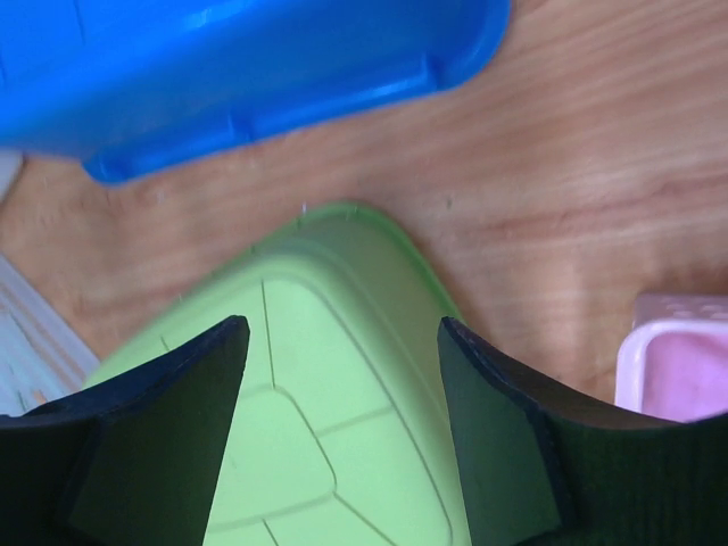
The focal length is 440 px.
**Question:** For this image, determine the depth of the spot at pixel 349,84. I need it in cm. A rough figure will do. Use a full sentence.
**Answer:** The camera sees the spot at pixel 349,84 at a depth of 29 centimetres.

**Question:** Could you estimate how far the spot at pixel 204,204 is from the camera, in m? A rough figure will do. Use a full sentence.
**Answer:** In this image, the depth of the spot at pixel 204,204 is roughly 0.38 metres.

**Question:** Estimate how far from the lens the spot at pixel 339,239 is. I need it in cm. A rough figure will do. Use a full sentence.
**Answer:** The z-distance from the camera to the spot at pixel 339,239 is 28 centimetres.

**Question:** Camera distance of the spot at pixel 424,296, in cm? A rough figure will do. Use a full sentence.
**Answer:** The spot at pixel 424,296 has a depth from the camera of 30 centimetres.

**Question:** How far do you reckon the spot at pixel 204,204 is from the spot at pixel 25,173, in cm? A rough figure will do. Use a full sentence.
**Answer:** Taking depth into account, the spot at pixel 204,204 and the spot at pixel 25,173 are 25 centimetres apart.

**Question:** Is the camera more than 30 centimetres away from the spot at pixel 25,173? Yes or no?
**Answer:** yes

